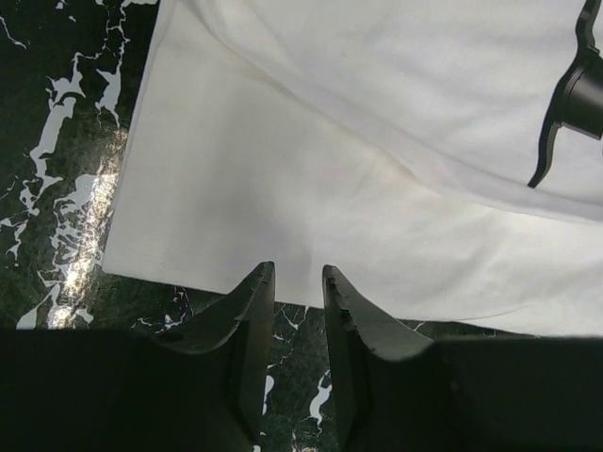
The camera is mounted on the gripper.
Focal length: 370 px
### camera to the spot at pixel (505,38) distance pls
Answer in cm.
Approximately 18.6 centimeters.

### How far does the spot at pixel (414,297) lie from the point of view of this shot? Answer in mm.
Approximately 202 millimeters.

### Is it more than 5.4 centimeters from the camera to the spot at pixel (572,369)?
No.

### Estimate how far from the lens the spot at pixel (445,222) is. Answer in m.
Approximately 0.197 meters.

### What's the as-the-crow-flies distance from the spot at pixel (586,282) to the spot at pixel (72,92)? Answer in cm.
Approximately 30.0 centimeters.

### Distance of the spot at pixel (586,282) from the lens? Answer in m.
Approximately 0.233 meters.

